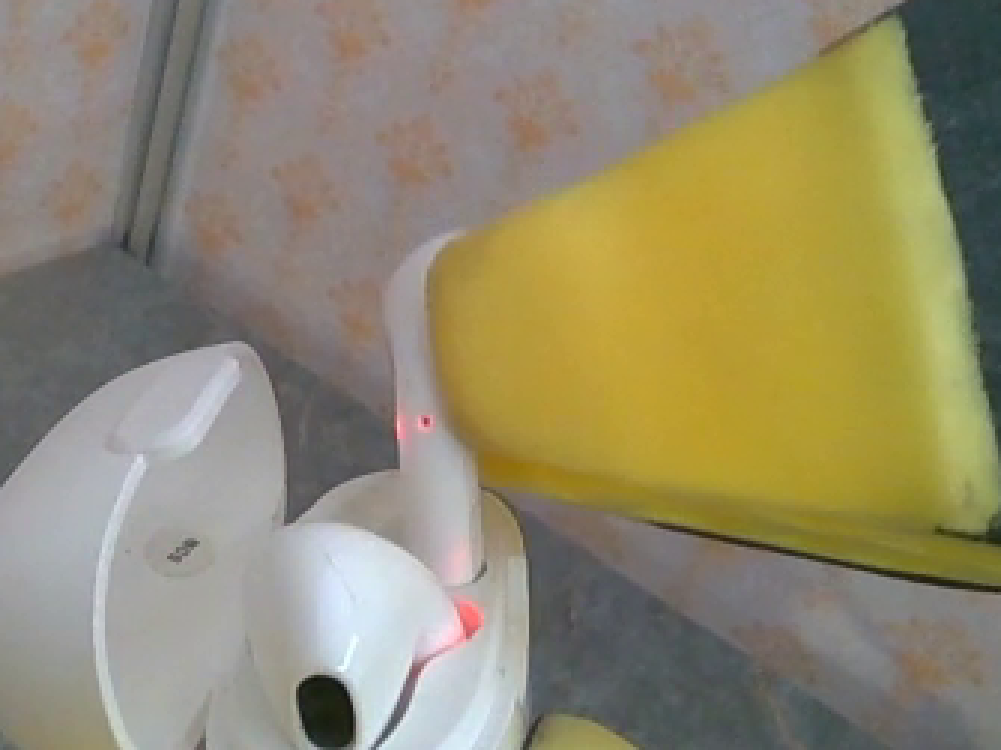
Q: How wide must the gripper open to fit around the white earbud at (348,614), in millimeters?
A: Approximately 13 millimeters.
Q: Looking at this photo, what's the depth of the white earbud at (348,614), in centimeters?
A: Approximately 7.4 centimeters.
